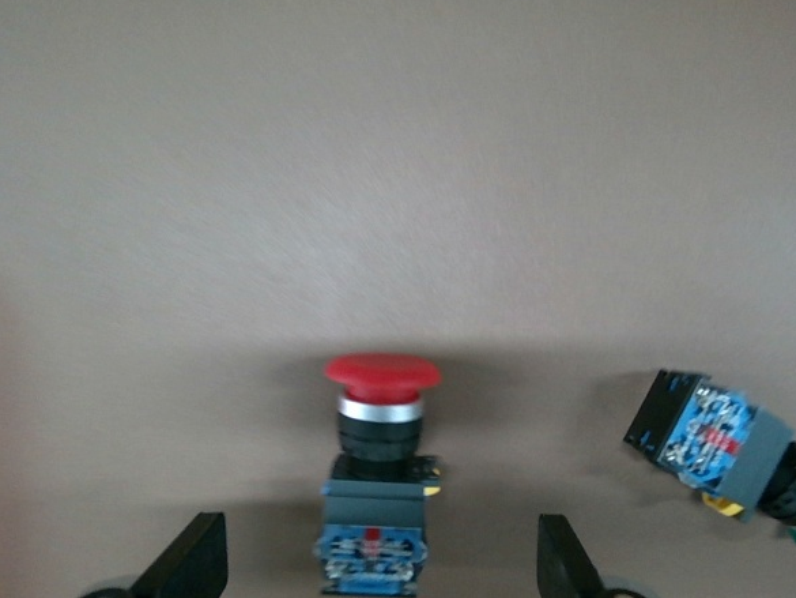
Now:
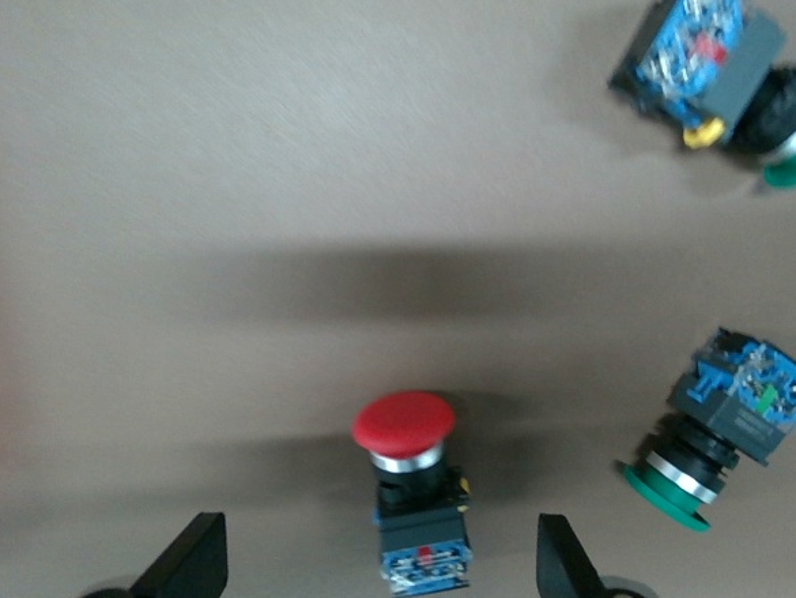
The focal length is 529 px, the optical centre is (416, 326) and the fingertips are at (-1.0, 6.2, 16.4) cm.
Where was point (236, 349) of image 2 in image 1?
out of view
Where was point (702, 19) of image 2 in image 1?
[710, 414]
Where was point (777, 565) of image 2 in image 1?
out of view
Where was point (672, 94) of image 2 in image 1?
[687, 479]
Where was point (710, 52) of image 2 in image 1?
[721, 444]
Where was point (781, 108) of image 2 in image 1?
out of view
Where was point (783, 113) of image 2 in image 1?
out of view
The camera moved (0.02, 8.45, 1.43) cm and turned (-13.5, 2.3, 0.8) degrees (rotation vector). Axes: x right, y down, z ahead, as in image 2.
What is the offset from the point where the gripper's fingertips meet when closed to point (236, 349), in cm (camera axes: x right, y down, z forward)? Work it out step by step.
Same point in image 1: out of view, so can't triangulate
Depth by eye: about 20.8 cm
Right of the camera = (x - centre x) * depth / focal length = (236 - 416) * 20.8 / 529 = -7.1 cm
Down from the camera = (y - centre y) * depth / focal length = (349 - 326) * 20.8 / 529 = 0.9 cm
From the fingertips = (right, down, depth) - fingertips = (-7.1, 0.9, 20.8) - (-1.0, 6.2, 16.4) = (-6.1, -5.3, 4.4) cm
Between the fingers? no
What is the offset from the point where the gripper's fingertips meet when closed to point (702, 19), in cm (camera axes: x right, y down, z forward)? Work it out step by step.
Same point in image 1: (710, 414)
Lens distortion: small
Without the rotation = (710, 414) rotated by (13.5, -2.3, -0.8) degrees = (680, 284)
Parallax in y = 284 - 19 = 265 px
Pixels from centre = 284 - 326 = -42 px
Depth = (focal length * move down - pixels from centre * move ahead) / parallax = (529 * 8.45 - (-42) * 1.43) / 265 = (4470.05 - (-60.06)) / 265 = 4530.11 / 265 = 17.1 cm
Right of the camera: about 9.4 cm
Down from the camera: about -10.0 cm
From the fingertips = (right, down, depth) - fingertips = (9.4, -10.0, 17.1) - (-1.0, 6.2, 16.4) = (10.4, -16.2, 0.7) cm
Between the fingers? no
